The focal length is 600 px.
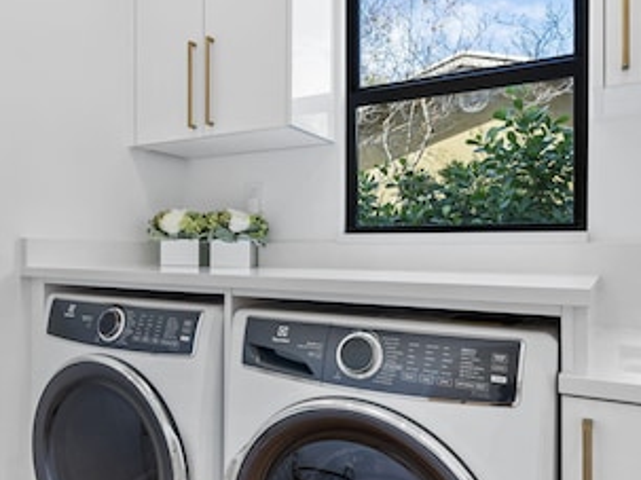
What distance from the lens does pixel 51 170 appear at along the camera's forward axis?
183cm

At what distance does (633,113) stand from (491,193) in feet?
1.43

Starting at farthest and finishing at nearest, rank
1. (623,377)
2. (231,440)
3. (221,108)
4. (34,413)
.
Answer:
(221,108)
(34,413)
(231,440)
(623,377)

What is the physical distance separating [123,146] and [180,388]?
42.4 inches

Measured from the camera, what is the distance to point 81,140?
194 cm

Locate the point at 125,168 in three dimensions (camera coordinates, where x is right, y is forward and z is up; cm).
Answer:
(-71, 212, 26)

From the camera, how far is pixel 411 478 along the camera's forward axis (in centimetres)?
115

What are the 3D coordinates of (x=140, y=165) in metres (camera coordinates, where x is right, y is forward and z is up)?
(-0.68, 2.20, 0.28)

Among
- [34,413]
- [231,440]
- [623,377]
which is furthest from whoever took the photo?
[34,413]

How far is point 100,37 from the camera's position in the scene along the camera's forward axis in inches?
79.8

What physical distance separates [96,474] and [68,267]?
0.59 metres

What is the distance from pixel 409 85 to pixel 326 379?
4.10 ft

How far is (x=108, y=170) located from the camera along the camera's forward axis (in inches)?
80.5

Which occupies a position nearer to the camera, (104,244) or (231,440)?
(231,440)

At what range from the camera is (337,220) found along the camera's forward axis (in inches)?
84.9

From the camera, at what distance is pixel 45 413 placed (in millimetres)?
1597

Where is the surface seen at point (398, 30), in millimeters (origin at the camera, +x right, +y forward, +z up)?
(255, 2201, 725)

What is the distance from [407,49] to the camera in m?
2.18

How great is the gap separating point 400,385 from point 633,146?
3.52ft

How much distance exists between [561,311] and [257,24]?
1.30m

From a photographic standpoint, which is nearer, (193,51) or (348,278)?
(348,278)

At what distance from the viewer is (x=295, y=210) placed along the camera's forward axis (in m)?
2.21

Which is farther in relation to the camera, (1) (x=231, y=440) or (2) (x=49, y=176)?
(2) (x=49, y=176)
